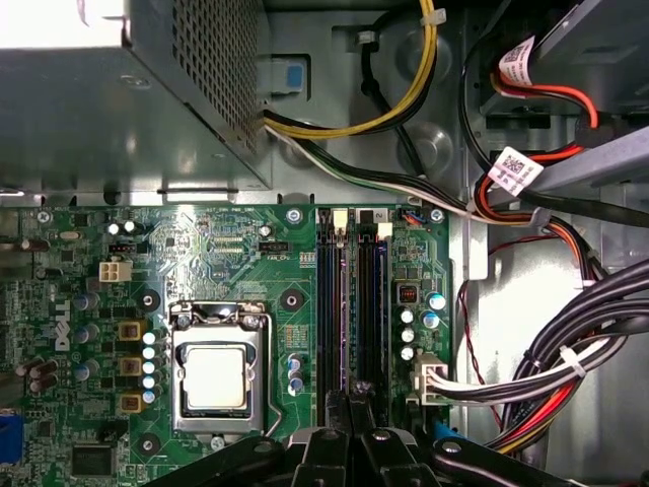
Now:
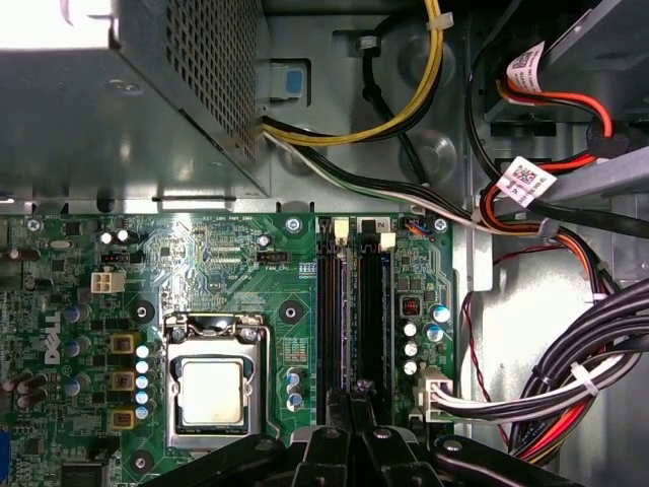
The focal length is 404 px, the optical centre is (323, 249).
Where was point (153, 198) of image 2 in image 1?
[158, 190]
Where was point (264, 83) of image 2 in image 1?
[265, 78]
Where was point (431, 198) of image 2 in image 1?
[427, 189]
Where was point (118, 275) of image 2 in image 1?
[125, 265]
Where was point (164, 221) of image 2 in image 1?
[169, 213]
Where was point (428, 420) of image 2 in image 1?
[424, 403]
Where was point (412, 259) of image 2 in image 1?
[409, 248]
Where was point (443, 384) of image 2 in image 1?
[439, 368]
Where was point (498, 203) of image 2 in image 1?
[492, 193]
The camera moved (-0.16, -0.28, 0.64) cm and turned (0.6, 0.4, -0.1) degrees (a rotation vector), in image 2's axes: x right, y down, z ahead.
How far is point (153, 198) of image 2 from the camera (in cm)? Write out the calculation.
Match in image 1: (158, 190)
Lens distortion: small
Without the rotation = (158, 190) rotated by (-0.6, -0.4, 0.1) degrees = (155, 194)
Disparity in y = 194 - 198 = -4 px, too small to triangulate
Depth by eye ≈ 20.6 cm
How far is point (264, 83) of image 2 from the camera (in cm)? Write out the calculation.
Match in image 1: (265, 78)
Lens distortion: small
Without the rotation = (265, 78) rotated by (-0.6, -0.4, 0.1) degrees = (263, 83)
Disparity in x = 263 - 264 = -1 px, too small to triangulate
Depth by eye ≈ 19.4 cm
